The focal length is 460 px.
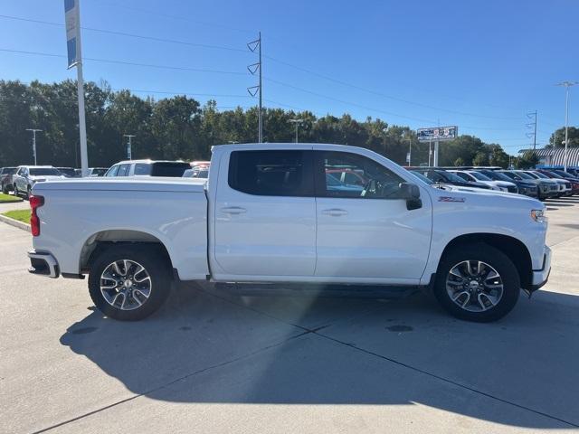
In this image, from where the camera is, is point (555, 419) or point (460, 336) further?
point (460, 336)

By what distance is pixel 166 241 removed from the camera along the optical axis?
5.03 m

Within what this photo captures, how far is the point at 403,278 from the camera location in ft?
16.5

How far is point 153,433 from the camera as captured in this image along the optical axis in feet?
10.1

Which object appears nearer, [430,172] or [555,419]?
[555,419]

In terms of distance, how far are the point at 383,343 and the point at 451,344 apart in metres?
0.67

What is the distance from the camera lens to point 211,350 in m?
4.41

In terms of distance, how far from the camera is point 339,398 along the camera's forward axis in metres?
3.52

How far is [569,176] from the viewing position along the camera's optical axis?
3228 cm

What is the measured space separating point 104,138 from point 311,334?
78.7 meters

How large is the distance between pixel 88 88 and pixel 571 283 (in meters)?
84.5

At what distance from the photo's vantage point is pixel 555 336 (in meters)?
4.76

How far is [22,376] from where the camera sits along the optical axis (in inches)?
153

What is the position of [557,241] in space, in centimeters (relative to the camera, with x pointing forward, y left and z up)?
(1047, -615, -57)

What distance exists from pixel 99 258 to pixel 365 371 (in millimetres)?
3181

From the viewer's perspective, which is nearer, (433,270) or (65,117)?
(433,270)

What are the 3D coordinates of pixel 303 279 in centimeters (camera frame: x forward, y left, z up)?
(506, -16, -70)

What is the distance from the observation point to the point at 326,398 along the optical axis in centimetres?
352

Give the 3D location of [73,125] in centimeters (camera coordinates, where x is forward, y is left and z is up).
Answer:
(7456, 3525, 1500)

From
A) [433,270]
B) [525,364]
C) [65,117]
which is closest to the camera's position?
[525,364]

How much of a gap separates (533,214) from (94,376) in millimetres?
4658

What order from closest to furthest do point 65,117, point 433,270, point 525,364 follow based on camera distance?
point 525,364 → point 433,270 → point 65,117

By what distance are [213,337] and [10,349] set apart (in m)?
1.97
